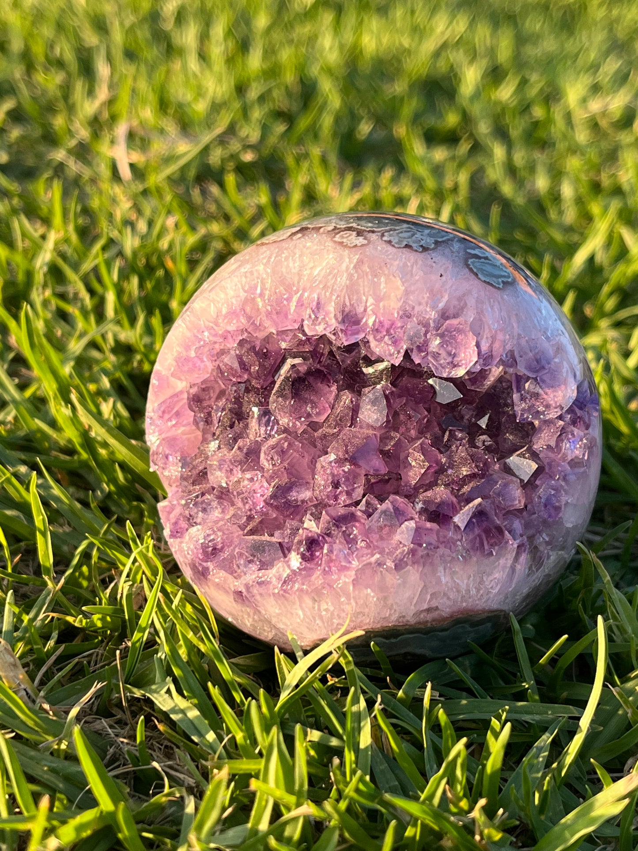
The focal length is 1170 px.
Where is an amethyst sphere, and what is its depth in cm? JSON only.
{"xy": [371, 431], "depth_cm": 22.9}
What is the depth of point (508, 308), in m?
0.232
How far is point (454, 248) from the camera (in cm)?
23.6
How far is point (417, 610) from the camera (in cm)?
22.9
